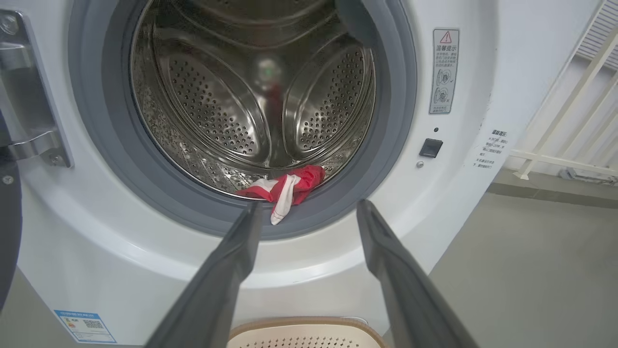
i need the depth for the spot at pixel (412,156)

Somewhere near 0.282 metres.

Which is nearer to us in this shot, the spot at pixel (237,330) or the grey gasket seen at (308,221)?

The grey gasket seen at (308,221) is nearer the lens.

Of the spot at pixel (292,294) and the spot at pixel (535,131), is the latter farther from the camera? Write 1 for yes and 0 for no.

1

